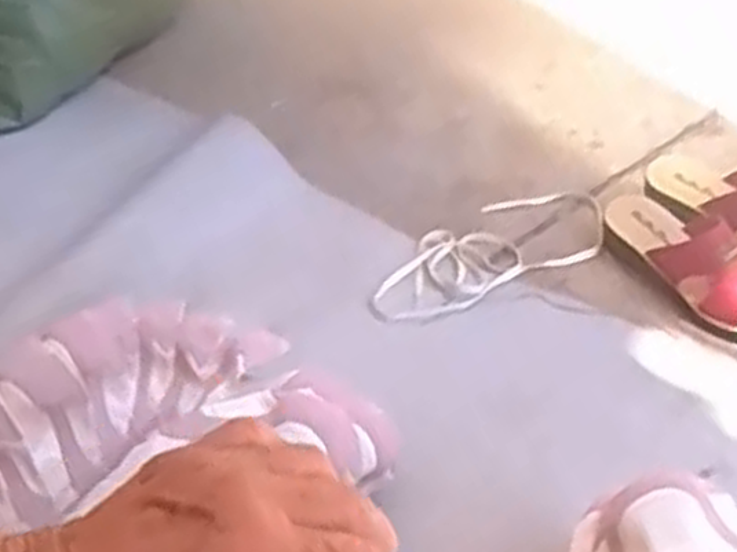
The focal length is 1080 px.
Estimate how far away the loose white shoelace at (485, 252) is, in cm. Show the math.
Endpoints: (368, 302), (602, 209)
True size ≈ 25.7 cm
Size in pixels = √((602 - 368)² + (302 - 209)²) = 252 px
Depth = focal length · true size / size in pixels = 1080 · 25.7 / 252 = 110.1 cm
